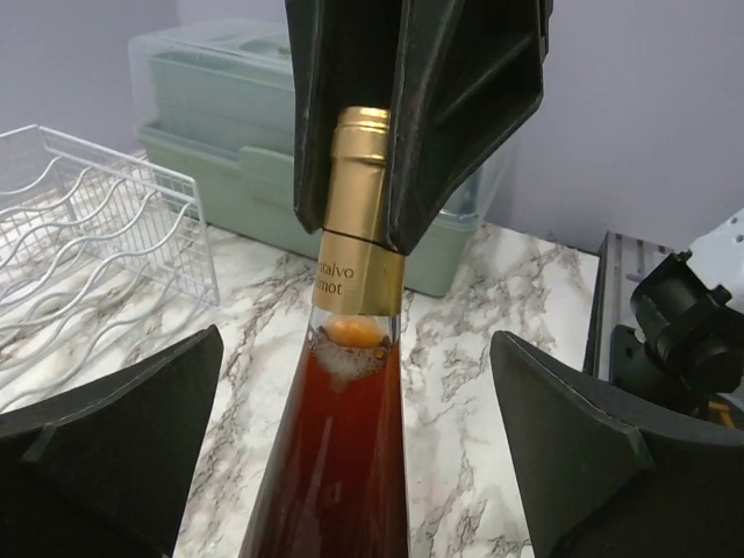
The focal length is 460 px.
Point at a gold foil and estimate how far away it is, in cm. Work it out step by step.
Position in the image: (360, 273)
Edge pixels: (355, 313), (382, 111)
Size in the image = √((382 − 355)² + (313 − 111)²) = 204 px
Real size ≈ 6.0 cm
Distance = focal length × real size ÷ size in the image = 460 × 6.0 ÷ 204 = 13.5 cm
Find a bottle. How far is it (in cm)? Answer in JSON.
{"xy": [331, 500], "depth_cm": 13.7}
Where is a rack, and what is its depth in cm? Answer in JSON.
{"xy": [105, 244], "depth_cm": 54.8}
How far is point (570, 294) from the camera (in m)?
0.558
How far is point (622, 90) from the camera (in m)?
0.563
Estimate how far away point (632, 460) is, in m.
0.068
